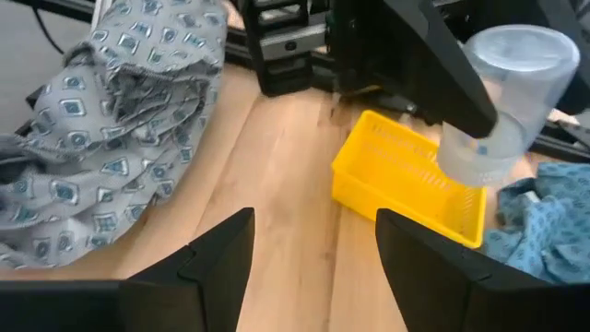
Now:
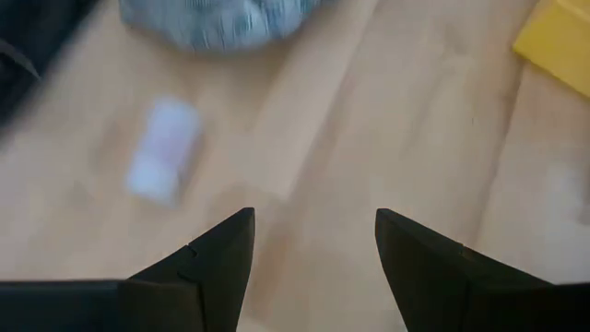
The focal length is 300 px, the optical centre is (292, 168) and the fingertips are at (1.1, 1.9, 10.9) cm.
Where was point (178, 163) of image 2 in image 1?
out of view
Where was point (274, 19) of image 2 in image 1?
[105, 229]
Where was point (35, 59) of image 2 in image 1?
out of view
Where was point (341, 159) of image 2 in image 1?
out of view
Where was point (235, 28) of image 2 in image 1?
[56, 248]
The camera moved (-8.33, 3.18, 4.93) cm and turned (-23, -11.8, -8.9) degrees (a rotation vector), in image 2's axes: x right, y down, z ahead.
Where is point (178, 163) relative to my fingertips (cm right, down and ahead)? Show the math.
Match in image 1: out of view, so can't triangulate
Depth by eye ≈ 19.4 cm
Right of the camera = (x - centre x) * depth / focal length = (178 - 292) * 19.4 / 300 = -7.4 cm
Down from the camera = (y - centre y) * depth / focal length = (163 - 168) * 19.4 / 300 = -0.3 cm
From the fingertips = (right, down, depth) - fingertips = (-7.4, -0.3, 19.4) - (1.1, 1.9, 10.9) = (-8.5, -2.2, 8.5) cm
Between the fingers? no
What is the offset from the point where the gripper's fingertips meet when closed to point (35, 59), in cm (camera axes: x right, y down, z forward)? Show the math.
Match in image 1: out of view, so can't triangulate
Depth by eye ≈ 20.8 cm
Right of the camera ≈ -18.0 cm
Down from the camera ≈ -7.7 cm
From the fingertips = (right, down, depth) - fingertips = (-18.0, -7.7, 20.8) - (1.1, 1.9, 10.9) = (-19.1, -9.6, 9.9) cm
Between the fingers? no
